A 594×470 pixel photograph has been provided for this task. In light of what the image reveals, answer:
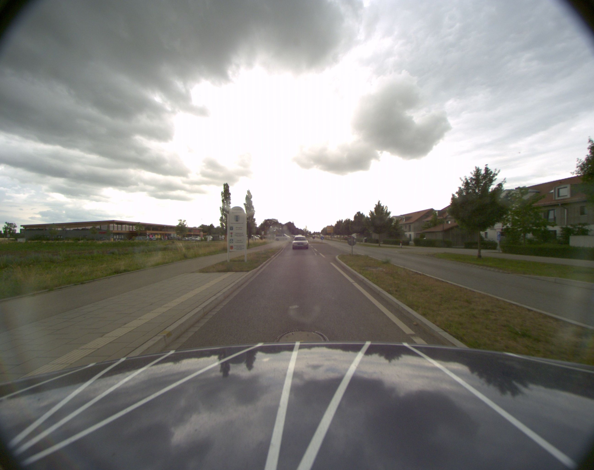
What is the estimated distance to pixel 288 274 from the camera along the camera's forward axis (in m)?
8.69

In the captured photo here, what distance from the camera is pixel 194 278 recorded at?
776 centimetres

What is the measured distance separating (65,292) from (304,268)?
318 inches

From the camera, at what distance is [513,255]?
55.0 feet

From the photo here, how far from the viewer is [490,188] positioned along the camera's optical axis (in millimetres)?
13540

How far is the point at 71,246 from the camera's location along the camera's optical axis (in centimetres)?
3526

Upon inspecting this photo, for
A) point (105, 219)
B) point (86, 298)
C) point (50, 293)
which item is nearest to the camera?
point (86, 298)

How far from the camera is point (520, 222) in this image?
17.9m

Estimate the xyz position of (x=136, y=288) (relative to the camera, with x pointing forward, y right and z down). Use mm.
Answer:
(6532, -5068, 1592)

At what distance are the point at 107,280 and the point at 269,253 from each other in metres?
9.46

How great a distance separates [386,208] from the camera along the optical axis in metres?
33.6

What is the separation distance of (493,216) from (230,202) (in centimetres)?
6015

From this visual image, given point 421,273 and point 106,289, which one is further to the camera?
point 421,273

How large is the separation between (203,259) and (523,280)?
16013mm

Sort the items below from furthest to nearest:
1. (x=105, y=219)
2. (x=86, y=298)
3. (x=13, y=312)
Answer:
(x=105, y=219), (x=86, y=298), (x=13, y=312)

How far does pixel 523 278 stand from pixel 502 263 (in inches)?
279

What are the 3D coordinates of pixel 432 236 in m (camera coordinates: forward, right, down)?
(32.01, 20.54, -0.21)

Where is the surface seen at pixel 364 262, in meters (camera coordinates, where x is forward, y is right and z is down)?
(11.16, 3.53, 1.33)

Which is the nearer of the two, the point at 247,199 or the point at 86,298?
the point at 86,298

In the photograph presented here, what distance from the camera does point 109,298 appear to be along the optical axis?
549cm

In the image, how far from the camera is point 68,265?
13534mm

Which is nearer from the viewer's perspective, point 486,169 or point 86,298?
point 86,298

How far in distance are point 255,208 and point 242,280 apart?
59017 mm
